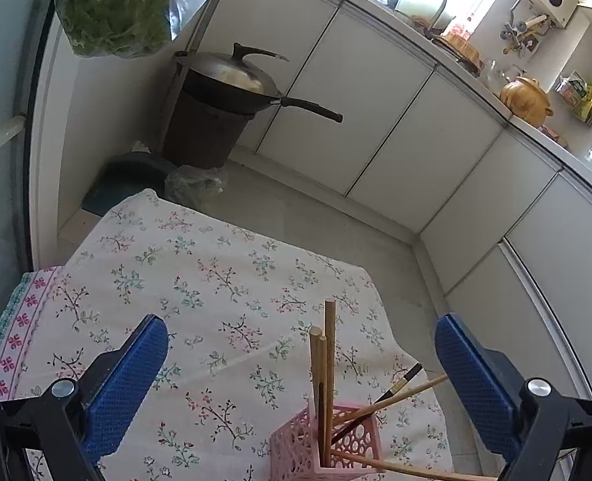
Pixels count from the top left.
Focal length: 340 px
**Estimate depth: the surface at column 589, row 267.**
approximately 639 mm

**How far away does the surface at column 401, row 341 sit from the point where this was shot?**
approximately 1007 mm

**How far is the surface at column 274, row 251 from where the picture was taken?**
approximately 567 mm

